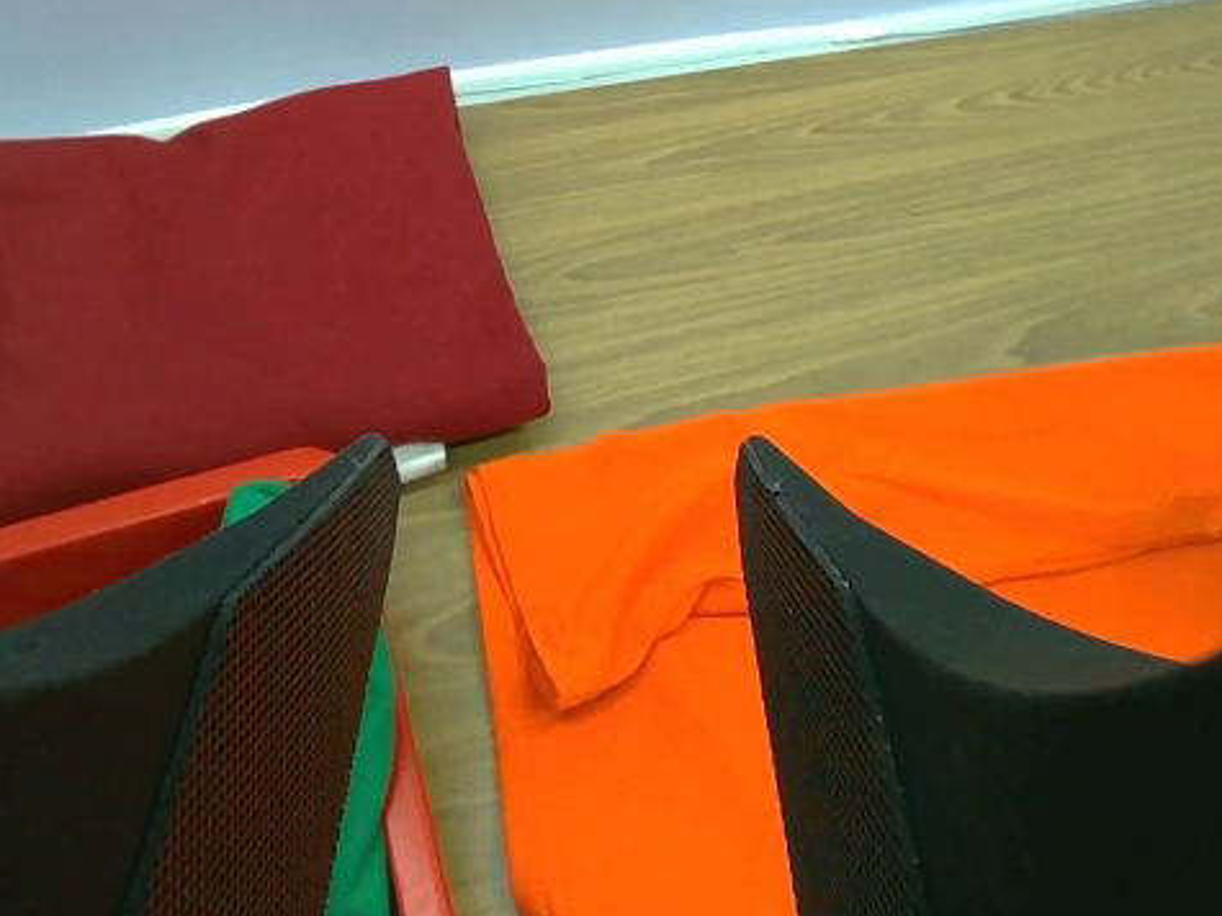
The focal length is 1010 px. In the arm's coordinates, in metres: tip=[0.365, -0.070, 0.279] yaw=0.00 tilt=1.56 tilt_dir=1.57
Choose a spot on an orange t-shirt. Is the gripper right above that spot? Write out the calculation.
Orange t-shirt: pixel (1182, 503)
Going straight down, the gripper lands at: (580, 856)
Gap right in the image ≈ 0.258 m
Gap up in the image ≈ 0.136 m
Image right, in the arm's axes = (cos(yaw), sin(yaw)) = (cos(0.00), sin(0.00)) = (1.000, 0.000)
Image up, in the arm's axes = (-sin(yaw), cos(yaw)) = (0.000, 1.000)
Move = gap right · image right + gap up · image up = 0.258 · (1.000, 0.000) + 0.136 · (0.000, 1.000) = (0.258, 0.136) m
New position = tip + move = (0.365, -0.070) + (0.258, 0.136) = (0.623, 0.066) m
Distance to move = √(0.258² + 0.136²) = 0.292 m
Lined up (within 0.02 m)? 0.292 ≥ 0.02, so no
